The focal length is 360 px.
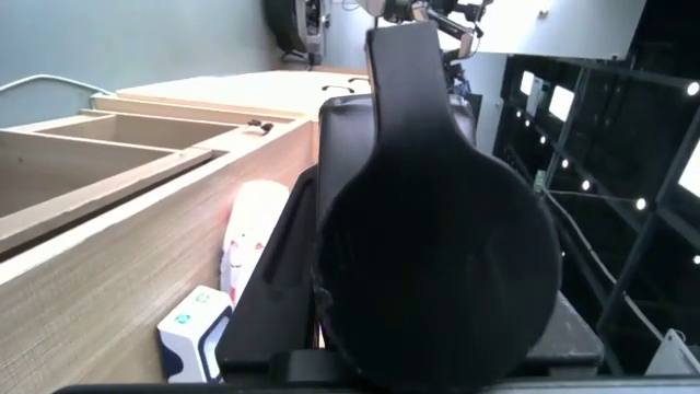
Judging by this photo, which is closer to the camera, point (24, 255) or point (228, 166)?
point (24, 255)

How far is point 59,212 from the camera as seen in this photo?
0.339m

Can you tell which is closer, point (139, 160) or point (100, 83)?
point (139, 160)

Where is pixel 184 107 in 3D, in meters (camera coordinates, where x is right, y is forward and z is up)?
(-0.459, 1.000, 0.241)

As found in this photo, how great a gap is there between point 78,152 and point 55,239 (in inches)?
22.21

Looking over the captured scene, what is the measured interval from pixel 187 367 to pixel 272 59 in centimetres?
216.8

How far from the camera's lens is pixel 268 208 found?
1.952 feet

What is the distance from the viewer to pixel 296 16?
6.900ft

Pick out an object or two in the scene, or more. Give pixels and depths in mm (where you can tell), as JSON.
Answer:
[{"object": "scanner", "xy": [195, 328], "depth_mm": 446}, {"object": "container", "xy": [438, 252]}]

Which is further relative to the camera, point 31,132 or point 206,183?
point 31,132

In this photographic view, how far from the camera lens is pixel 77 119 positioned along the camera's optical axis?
3.082 feet

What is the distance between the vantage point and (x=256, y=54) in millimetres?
2081

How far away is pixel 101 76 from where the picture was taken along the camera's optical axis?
42.93 inches

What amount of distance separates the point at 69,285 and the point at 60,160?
61.6cm

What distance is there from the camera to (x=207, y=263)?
1.824ft

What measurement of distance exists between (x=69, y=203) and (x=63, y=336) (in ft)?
0.433

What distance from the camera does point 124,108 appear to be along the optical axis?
103.2 cm

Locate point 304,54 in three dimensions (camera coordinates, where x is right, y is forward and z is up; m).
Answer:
(-0.284, 2.342, 0.916)
